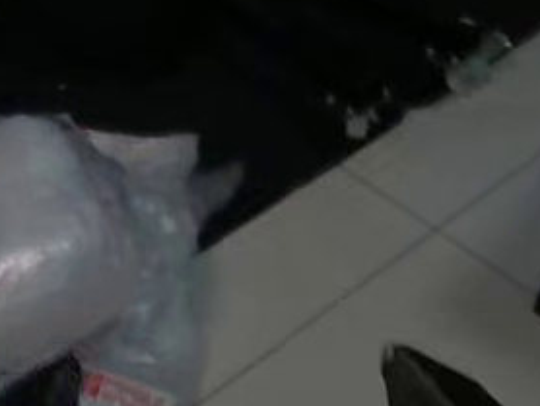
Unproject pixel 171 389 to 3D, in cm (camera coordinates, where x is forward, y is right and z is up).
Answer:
(86.3, -10.9, -20.6)

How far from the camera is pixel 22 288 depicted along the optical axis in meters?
0.73

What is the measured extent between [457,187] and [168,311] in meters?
0.45

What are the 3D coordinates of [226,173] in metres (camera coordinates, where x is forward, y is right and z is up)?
(1.111, -0.063, 0.040)

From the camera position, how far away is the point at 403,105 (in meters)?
1.23

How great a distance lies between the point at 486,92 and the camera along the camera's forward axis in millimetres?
1293

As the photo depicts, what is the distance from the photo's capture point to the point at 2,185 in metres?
0.78

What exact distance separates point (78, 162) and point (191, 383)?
27.4 centimetres

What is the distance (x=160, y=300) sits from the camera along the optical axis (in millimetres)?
913

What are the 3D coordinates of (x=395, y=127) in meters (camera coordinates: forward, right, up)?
(1.217, 0.180, 0.109)

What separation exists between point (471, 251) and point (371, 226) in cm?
12.6

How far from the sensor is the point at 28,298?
0.73 metres

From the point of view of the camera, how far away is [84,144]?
851 millimetres

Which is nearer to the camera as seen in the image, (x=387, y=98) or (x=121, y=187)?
(x=121, y=187)

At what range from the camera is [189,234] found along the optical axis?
96.9 centimetres

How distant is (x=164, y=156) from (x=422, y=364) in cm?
96.3

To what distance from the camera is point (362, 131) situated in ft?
3.90

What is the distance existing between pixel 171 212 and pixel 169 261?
6.9 centimetres

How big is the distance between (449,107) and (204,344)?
572mm
